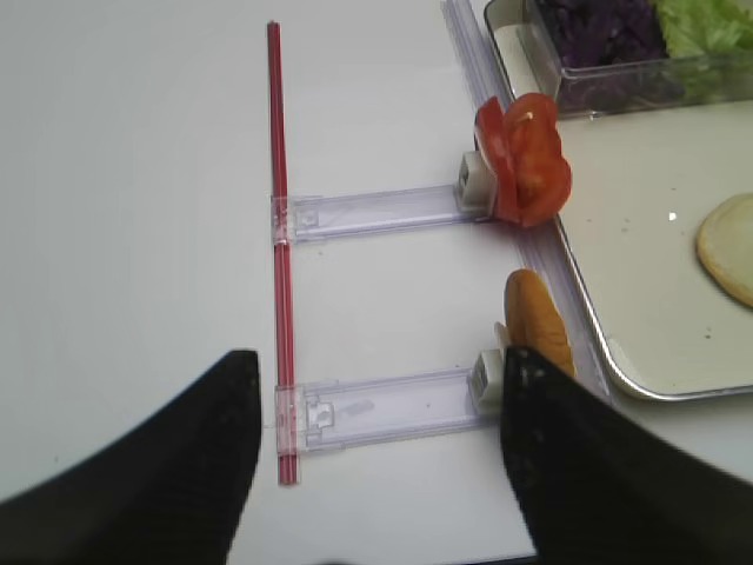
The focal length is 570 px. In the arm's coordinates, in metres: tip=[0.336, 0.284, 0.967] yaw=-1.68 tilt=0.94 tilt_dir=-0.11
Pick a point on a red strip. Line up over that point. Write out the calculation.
Red strip: at (284, 293)
Going straight down, the gripper lands at: (379, 531)
Offset right in the picture ~ -0.062 m
Offset up in the picture ~ 0.140 m
Picture right, in the arm's axes = (cos(yaw), sin(yaw)) = (cos(-1.68), sin(-1.68)) = (-0.109, -0.994)
Picture up, in the arm's axes = (-sin(yaw), cos(yaw)) = (0.994, -0.109)
Move = offset right * picture right + offset up * picture up = -0.062 * (-0.109, -0.994) + 0.140 * (0.994, -0.109) = (0.146, 0.046) m
Goal = tip + move = (0.336, 0.284) + (0.146, 0.046) = (0.482, 0.330) m
Distance to move = sqrt(0.146**2 + 0.046**2) = 0.153 m
Lined up before moving (within 0.02 m)? 0.153 >= 0.02, so no
